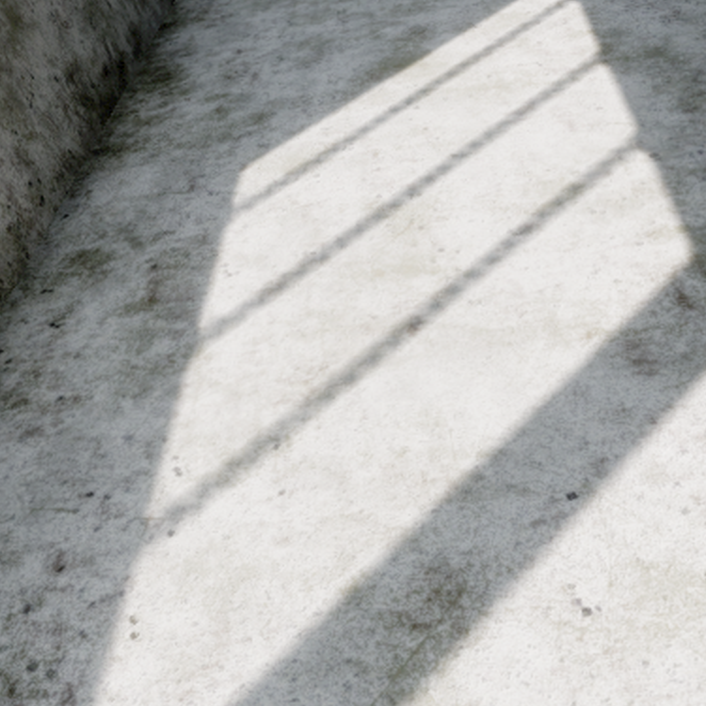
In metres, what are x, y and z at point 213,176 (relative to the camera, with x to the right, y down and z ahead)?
(-0.57, -0.73, 2.81)

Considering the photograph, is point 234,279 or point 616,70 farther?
point 616,70

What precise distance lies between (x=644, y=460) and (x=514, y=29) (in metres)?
2.57

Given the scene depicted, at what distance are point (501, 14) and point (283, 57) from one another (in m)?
1.16

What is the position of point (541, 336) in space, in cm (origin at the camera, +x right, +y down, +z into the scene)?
(56, -4, 174)

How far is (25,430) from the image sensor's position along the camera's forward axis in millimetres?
1974

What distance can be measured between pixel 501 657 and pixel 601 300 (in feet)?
3.61

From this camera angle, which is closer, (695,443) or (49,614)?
(695,443)

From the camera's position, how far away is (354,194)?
8.10 feet

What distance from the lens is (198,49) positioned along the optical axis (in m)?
3.85

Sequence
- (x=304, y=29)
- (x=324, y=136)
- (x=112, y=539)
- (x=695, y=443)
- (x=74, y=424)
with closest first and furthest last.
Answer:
(x=695, y=443) < (x=112, y=539) < (x=74, y=424) < (x=324, y=136) < (x=304, y=29)

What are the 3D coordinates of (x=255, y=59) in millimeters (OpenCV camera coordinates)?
(-491, -1538, 3589)

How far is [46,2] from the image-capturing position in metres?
3.13

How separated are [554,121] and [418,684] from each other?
7.26 feet

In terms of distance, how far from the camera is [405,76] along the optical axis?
3.07 meters

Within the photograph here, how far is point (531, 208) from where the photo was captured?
2159 mm

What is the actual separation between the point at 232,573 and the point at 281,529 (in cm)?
15

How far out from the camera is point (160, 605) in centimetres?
143

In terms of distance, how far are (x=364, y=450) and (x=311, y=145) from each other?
167cm

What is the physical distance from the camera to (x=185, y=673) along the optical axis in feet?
4.27

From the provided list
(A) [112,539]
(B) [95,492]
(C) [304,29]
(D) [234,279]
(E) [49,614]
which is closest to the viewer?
(E) [49,614]

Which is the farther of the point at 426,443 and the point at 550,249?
the point at 550,249

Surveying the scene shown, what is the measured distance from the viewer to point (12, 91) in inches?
109
